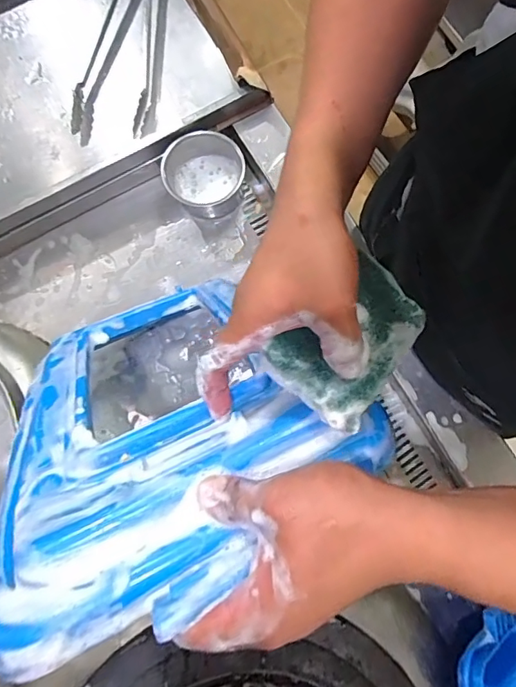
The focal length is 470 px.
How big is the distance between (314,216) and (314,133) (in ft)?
0.198

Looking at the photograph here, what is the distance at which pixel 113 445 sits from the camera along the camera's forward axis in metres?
0.376

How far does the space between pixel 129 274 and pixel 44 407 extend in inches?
12.30

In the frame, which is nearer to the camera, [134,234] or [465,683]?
[465,683]

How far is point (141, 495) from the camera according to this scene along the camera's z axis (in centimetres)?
34.5

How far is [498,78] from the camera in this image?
199 mm

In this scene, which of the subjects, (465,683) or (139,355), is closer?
(465,683)

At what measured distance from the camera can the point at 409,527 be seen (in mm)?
284

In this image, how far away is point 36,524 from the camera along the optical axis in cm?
34.8

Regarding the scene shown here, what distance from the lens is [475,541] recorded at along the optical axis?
27.9 cm

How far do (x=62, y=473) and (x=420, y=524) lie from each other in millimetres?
250

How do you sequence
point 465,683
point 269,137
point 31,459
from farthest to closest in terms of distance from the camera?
point 269,137, point 465,683, point 31,459

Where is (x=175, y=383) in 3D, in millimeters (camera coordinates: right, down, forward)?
(-116, 45, 749)

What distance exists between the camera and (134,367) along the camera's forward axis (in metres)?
0.739

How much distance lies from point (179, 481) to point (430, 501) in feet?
0.517

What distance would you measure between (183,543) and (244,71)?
58.8 cm

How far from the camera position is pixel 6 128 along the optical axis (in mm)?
720

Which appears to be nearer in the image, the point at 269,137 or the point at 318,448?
the point at 318,448

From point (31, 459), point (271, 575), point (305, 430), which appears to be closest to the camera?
point (271, 575)

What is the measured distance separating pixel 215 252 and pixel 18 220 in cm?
28.1

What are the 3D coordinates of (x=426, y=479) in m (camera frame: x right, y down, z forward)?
(0.238, 0.175, 0.704)

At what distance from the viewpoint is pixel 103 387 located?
737 mm

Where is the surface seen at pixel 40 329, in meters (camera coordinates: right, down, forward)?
(-0.316, -0.035, 0.749)
